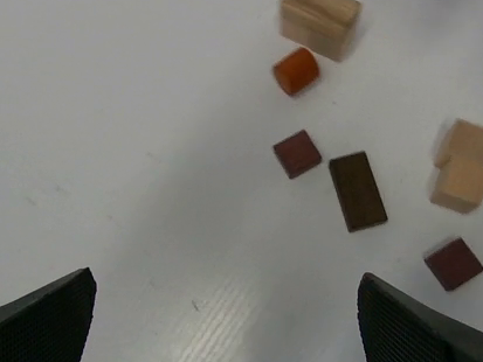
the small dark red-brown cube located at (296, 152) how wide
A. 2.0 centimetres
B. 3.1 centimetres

B. 3.1 centimetres

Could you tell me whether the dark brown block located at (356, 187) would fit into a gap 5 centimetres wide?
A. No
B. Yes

B. Yes

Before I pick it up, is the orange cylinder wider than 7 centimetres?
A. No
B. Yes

A. No

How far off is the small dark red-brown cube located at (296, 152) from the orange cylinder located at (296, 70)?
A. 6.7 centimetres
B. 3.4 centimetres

A. 6.7 centimetres

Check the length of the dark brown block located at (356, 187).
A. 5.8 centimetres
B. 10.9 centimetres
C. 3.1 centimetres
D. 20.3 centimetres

A. 5.8 centimetres

